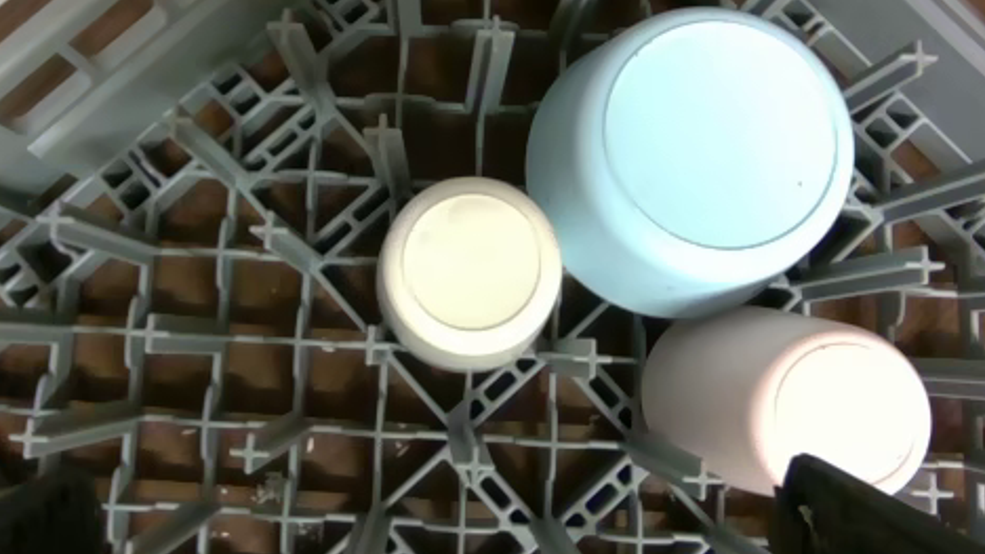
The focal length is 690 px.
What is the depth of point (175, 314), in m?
0.323
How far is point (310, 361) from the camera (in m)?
0.318
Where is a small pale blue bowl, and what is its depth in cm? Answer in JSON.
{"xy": [691, 129], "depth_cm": 23.2}
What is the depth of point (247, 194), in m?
0.319
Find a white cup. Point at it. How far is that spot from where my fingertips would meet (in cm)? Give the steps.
Where the fingertips would meet: pixel (424, 521), depth ≈ 9.5 cm
White cup: pixel (775, 386), depth ≈ 21.9 cm
Forward = object depth − fingertip depth = 21.9 − 9.5 = 12.4 cm
Right of the fingertips ≈ 11.3 cm
Down from the fingertips ≈ 0.3 cm
Distance = √(forward² + right² + down²) = √(12.4² + 11.3² + 0.3²) = 16.8 cm
